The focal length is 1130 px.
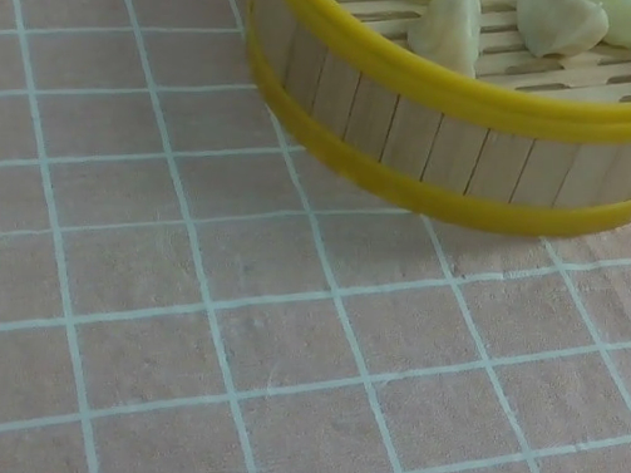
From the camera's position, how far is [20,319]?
38.9 centimetres

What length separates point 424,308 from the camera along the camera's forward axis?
0.43 m

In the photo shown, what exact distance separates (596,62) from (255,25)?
15.4 cm

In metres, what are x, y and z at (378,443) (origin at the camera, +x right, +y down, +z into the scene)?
(0.021, 0.071, 0.386)

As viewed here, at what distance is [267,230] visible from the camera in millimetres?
441

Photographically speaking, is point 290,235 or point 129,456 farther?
point 290,235

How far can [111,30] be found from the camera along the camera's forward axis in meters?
0.50

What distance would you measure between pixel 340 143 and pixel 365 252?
0.05 meters

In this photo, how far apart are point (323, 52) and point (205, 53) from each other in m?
0.08

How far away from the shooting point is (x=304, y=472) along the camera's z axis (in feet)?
1.22

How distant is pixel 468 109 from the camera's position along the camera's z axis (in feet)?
1.39

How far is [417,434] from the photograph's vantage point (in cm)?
39.2

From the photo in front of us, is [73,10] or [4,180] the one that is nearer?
[4,180]

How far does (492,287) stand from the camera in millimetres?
449

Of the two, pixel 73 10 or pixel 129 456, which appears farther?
pixel 73 10

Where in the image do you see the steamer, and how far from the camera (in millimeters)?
(487, 133), 430 millimeters

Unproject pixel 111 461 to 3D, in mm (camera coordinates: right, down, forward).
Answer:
(-64, 70, 360)

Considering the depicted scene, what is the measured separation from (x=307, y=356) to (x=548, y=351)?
0.319 ft
